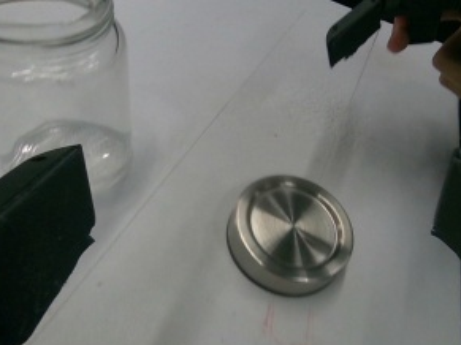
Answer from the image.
Does the lid located at (290, 233) stretch wider than 2 in? (Y/N)
Answer:
Y
